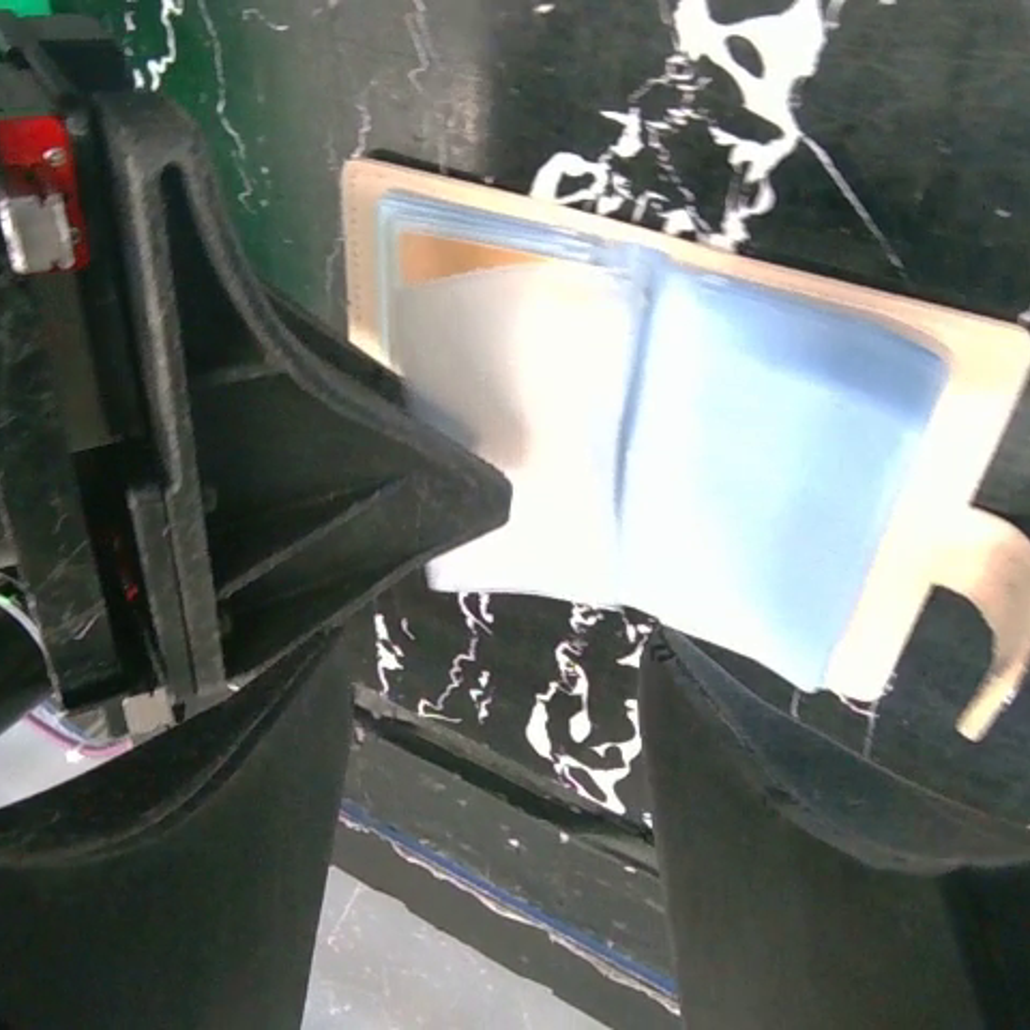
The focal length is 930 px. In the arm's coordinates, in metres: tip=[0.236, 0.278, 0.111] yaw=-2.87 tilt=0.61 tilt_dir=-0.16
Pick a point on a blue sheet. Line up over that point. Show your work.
Blue sheet: pixel (754, 475)
Where the gripper would land: (697, 417)
Offset right in the image ≈ 0.014 m
Offset up in the image ≈ -0.011 m
Image right, in the arm's axes = (cos(yaw), sin(yaw)) = (cos(-2.87), sin(-2.87)) = (-0.963, -0.268)
Image up, in the arm's axes = (-sin(yaw), cos(yaw)) = (0.268, -0.963)
Move = offset right * image right + offset up * image up = 0.014 * (-0.963, -0.268) + (-0.011) * (0.268, -0.963) = (-0.016, 0.007) m
Target = tip + move = (0.236, 0.278) + (-0.016, 0.007) = (0.220, 0.285) m
Length of the move = sqrt((-0.016)^2 + 0.007^2) = 0.017 m
Already lined up (within 0.02 m)? 0.017 < 0.02, so yes
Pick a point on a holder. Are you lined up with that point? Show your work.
Holder: pixel (966, 365)
Where the gripper would land: (697, 417)
Offset right in the image ≈ 0.050 m
Offset up in the image ≈ 0.022 m
Image right, in the arm's axes = (cos(yaw), sin(yaw)) = (cos(-2.87), sin(-2.87)) = (-0.963, -0.268)
Image up, in the arm's axes = (-sin(yaw), cos(yaw)) = (0.268, -0.963)
Move = offset right * image right + offset up * image up = 0.050 * (-0.963, -0.268) + 0.022 * (0.268, -0.963) = (-0.042, -0.035) m
Target = tip + move = (0.236, 0.278) + (-0.042, -0.035) = (0.194, 0.243) m
Length of the move = sqrt((-0.042)^2 + (-0.035)^2) = 0.055 m
Lined up (within 0.02 m)? 0.055 >= 0.02, so no
